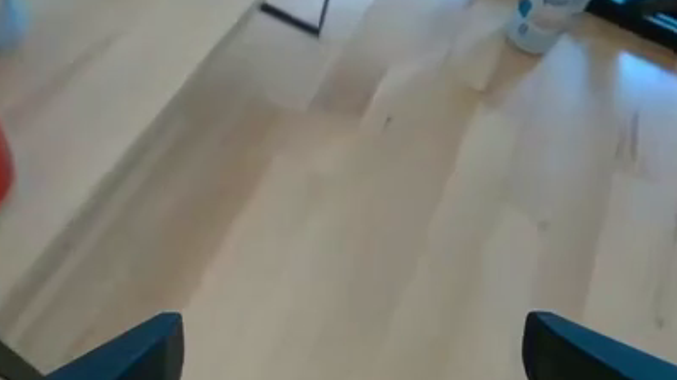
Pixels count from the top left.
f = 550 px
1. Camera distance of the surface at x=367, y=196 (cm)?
About 46.9 centimetres from the camera.
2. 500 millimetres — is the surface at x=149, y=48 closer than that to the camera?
Yes
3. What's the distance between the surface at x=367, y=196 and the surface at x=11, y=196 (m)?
About 0.284 metres, straight-line.
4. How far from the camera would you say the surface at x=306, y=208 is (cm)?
44.9 centimetres.
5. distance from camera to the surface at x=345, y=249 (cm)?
Roughly 43.8 centimetres from the viewpoint.
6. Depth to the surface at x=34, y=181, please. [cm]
Its depth is about 25.4 centimetres.
